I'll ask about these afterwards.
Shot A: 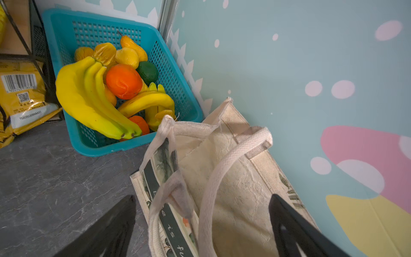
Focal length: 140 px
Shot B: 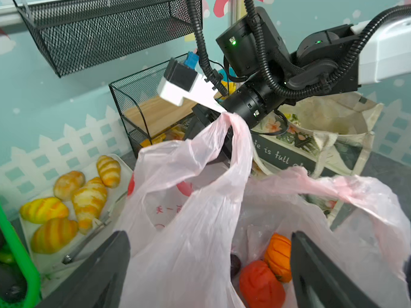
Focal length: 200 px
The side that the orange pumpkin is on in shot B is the right.
